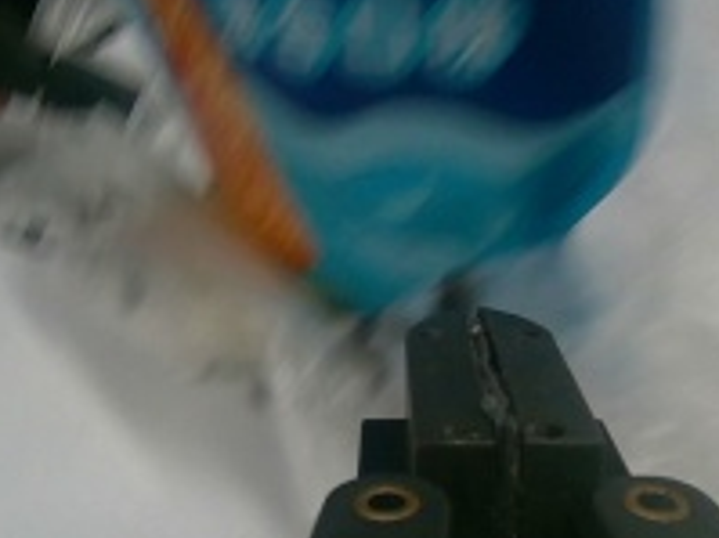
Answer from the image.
Work out how far the point at column 171, row 352 is from the camera's viewpoint. -> 23.5 cm
Which is at a greater distance from the camera, the point at column 1, row 207 or the point at column 280, row 489? -> the point at column 1, row 207
From the point at column 449, row 402, how far is the point at column 171, row 352? -> 16.3 cm
The point at column 460, row 37 — depth? -> 13.0 cm
Is the point at column 449, row 402 farther from the camera than the point at column 9, row 532, or is it the other way around? -> the point at column 9, row 532
